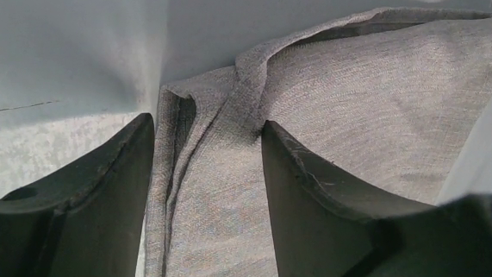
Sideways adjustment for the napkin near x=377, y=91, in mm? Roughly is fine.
96 millimeters right.
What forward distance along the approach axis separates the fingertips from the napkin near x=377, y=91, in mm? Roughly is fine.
47 millimeters.
